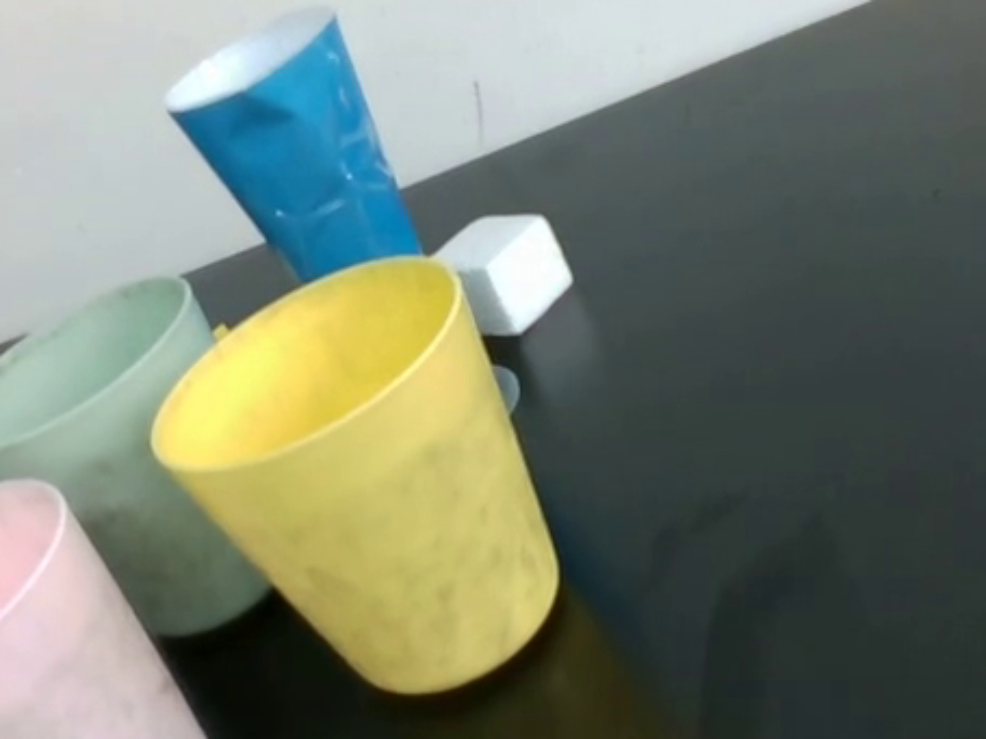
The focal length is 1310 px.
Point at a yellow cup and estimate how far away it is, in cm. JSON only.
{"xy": [371, 497], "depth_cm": 26.9}
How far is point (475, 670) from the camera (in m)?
0.303
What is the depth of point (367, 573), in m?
0.281
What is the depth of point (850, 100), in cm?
43.9
